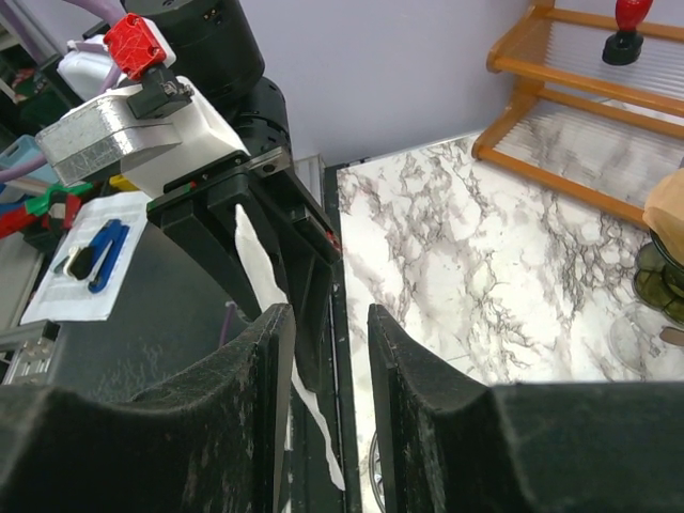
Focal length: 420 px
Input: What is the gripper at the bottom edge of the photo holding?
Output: It doesn't appear to be holding anything.
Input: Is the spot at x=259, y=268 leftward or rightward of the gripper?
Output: left
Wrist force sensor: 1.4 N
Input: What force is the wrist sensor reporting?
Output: The wrist sensor is reporting 1.4 N.
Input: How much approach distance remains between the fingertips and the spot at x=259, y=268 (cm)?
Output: 5.2
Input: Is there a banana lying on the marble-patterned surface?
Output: No, there isn't.
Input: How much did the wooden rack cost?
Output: Can't tell from the photo.
